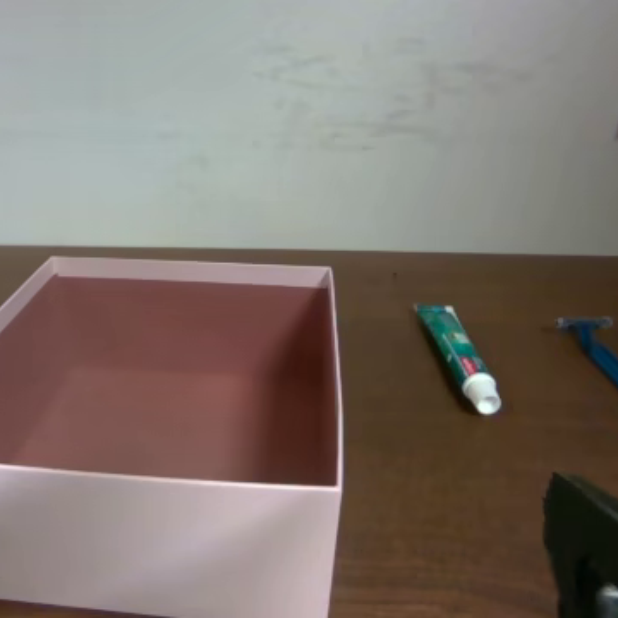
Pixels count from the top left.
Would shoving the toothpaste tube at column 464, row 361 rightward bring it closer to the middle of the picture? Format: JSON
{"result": "no"}

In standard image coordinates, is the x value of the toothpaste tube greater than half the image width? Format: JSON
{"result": "yes"}

